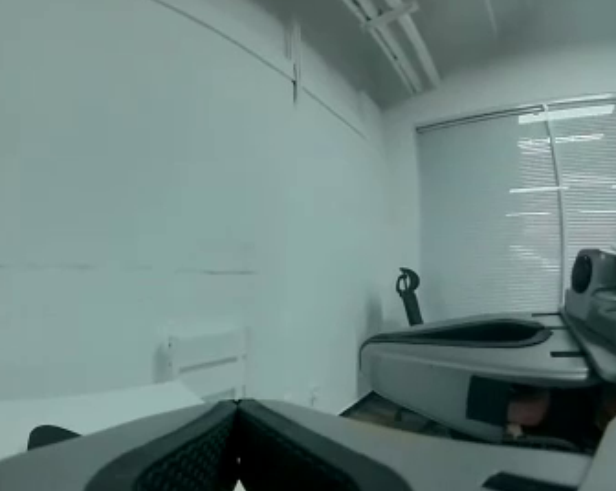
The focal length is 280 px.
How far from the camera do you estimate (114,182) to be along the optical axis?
2.276 ft

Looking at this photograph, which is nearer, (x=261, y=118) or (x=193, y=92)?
(x=193, y=92)

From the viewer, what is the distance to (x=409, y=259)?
2460 millimetres

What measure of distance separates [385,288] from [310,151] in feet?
4.67

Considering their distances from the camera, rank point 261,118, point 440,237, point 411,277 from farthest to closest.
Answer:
point 440,237, point 411,277, point 261,118

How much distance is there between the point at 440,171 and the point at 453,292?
1019mm

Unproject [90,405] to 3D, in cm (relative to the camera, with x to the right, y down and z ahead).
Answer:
(-45.6, 35.6, 41.8)

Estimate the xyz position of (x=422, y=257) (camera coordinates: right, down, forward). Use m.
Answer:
(0.999, 0.093, 2.455)

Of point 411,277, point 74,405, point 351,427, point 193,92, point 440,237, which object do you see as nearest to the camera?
point 351,427

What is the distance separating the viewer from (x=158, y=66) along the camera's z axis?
32.70 inches

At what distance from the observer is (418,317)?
1.97 metres

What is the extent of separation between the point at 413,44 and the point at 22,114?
8.209 feet

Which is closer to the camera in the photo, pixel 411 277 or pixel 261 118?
pixel 261 118

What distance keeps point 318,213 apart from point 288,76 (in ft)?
2.63

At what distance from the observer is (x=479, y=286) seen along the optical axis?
2176 mm

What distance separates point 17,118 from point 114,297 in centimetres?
60.5

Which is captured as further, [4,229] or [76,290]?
[76,290]

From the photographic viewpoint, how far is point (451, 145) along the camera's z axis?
2.39 meters

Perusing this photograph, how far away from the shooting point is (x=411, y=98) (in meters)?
2.57

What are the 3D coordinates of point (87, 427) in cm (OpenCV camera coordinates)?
(-39.7, 35.0, 34.3)

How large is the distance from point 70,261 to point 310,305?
117.7 cm

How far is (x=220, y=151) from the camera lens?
105.1 cm

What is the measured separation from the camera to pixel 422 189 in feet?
8.22
